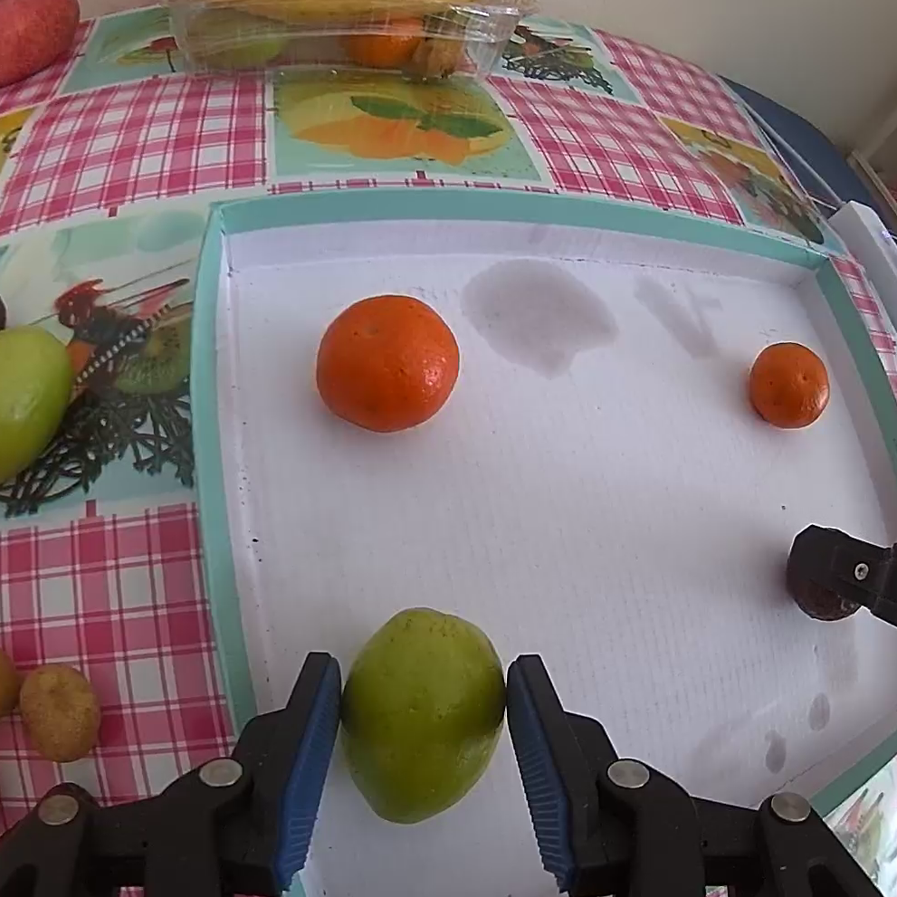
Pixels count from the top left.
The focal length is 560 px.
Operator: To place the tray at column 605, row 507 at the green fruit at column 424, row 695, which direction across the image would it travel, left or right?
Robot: Left
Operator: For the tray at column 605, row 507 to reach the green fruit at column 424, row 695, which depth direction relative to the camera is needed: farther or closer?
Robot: Closer
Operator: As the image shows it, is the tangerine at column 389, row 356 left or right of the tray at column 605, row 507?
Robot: Left
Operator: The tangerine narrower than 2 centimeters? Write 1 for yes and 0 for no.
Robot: 0
